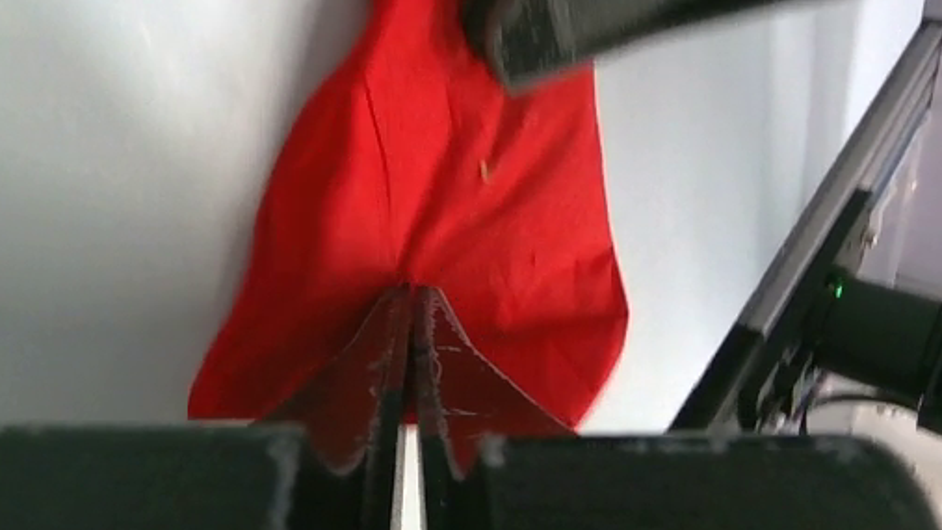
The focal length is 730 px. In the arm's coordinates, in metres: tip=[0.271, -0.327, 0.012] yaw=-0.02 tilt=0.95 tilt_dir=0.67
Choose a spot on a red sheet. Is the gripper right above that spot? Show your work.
Red sheet: at (417, 175)
Spot straight below the gripper: (381, 293)
Offset right in the picture ~ 0.003 m
Offset up in the picture ~ 0.027 m
Picture right, in the arm's axes = (cos(yaw), sin(yaw)) = (cos(-0.02), sin(-0.02)) = (1.000, -0.020)
Picture up, in the arm's axes = (-sin(yaw), cos(yaw)) = (0.020, 1.000)
Move = offset right * picture right + offset up * picture up = 0.003 * (1.000, -0.020) + 0.027 * (0.020, 1.000) = (0.004, 0.027) m
Goal = tip + move = (0.271, -0.327) + (0.004, 0.027) = (0.275, -0.300) m
Distance to move = sqrt(0.004**2 + 0.027**2) = 0.027 m
Lined up (within 0.02 m)? 0.027 >= 0.02, so no
